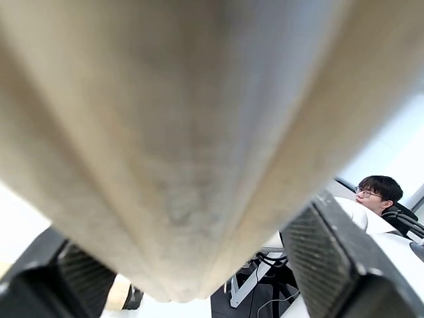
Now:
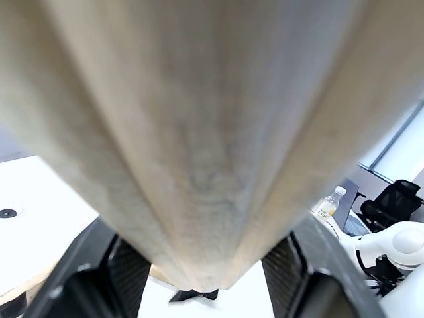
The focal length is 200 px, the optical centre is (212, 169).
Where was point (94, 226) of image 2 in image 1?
on the gripper
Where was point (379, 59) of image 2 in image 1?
out of view
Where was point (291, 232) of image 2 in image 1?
on the gripper
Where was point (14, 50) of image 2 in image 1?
out of view
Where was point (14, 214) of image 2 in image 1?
out of view
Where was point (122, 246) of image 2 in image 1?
on the gripper
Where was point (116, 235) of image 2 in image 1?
on the gripper
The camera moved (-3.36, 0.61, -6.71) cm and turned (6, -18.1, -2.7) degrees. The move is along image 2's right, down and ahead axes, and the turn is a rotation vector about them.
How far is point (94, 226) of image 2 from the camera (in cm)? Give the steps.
Same point in image 1: it moves with the camera, so can't triangulate
Depth by eye ≈ 6.3 cm
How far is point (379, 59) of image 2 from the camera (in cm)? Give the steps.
Same point in image 1: out of view, so can't triangulate
Depth by eye ≈ 3.2 cm
